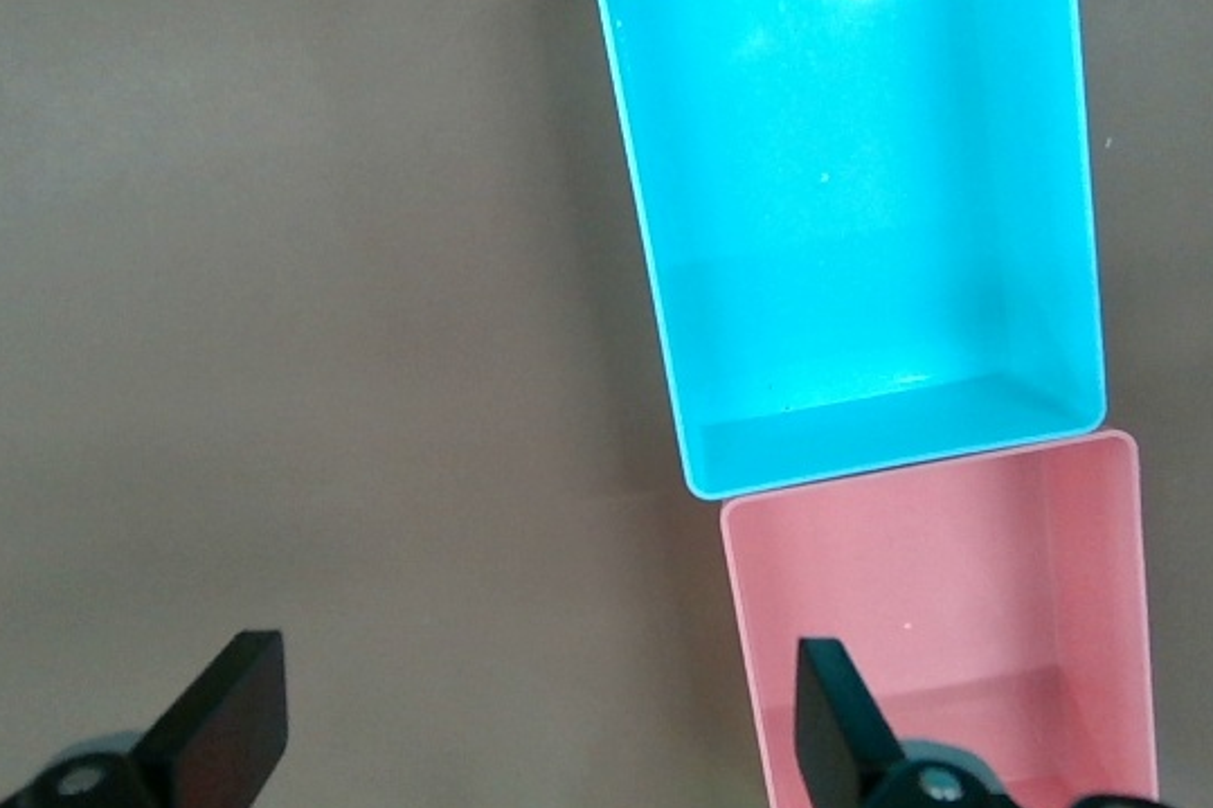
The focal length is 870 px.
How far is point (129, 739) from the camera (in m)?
0.642
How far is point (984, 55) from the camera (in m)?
0.532
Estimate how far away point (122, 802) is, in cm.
10.3
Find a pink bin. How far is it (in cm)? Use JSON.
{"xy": [977, 581], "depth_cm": 61.4}
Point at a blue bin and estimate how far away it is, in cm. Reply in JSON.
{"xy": [842, 43], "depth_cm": 53.8}
